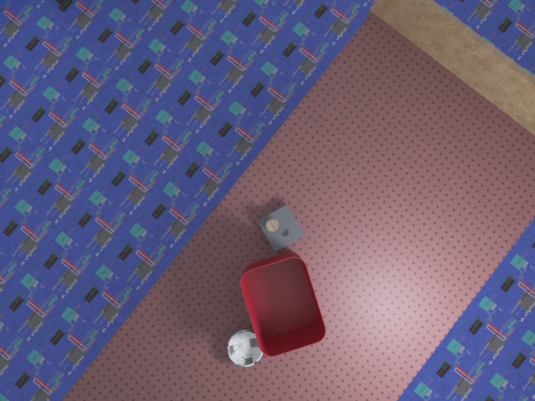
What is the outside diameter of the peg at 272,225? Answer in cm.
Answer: 4
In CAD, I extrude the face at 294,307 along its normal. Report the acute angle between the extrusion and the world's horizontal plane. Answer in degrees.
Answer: 90
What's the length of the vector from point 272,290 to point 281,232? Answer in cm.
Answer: 19
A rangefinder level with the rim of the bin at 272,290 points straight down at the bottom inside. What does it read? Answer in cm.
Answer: 17
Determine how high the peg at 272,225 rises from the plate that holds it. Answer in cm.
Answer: 3
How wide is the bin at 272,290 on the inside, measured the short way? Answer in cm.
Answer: 19
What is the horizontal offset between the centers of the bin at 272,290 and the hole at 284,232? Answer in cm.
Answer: 20
